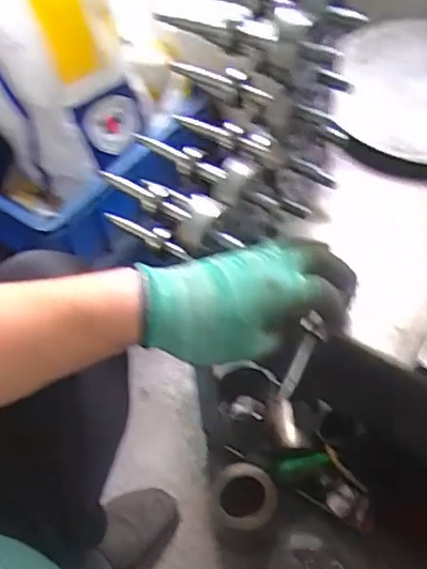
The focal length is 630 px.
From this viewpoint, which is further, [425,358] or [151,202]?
[151,202]

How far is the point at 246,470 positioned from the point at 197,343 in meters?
0.416

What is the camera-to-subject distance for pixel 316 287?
48.7 centimetres

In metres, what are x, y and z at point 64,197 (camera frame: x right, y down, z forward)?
(-0.247, -0.139, 1.080)

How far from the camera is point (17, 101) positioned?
984 mm

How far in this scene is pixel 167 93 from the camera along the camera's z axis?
1.059m

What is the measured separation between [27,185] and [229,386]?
489 mm

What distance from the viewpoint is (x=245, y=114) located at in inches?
26.35

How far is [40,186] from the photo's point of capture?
1.097 metres

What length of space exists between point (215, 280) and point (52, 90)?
61.7 centimetres

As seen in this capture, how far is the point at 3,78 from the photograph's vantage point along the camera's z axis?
960 millimetres

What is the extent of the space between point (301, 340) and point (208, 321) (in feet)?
0.355

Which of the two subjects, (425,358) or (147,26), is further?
(147,26)

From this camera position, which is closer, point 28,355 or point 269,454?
point 28,355

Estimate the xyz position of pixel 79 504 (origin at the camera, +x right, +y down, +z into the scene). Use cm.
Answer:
(-12.4, 20.3, 55.5)

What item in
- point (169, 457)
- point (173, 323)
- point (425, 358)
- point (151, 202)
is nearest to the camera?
point (173, 323)

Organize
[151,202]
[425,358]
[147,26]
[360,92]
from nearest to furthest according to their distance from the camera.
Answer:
[425,358], [151,202], [360,92], [147,26]

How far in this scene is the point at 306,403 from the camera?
961 millimetres

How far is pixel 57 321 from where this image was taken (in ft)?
1.536

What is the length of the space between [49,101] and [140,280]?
59.9 cm

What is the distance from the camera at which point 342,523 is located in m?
0.854

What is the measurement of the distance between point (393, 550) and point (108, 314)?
1.957 feet

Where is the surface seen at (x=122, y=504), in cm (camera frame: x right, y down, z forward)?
(-13.2, 31.7, 86.9)
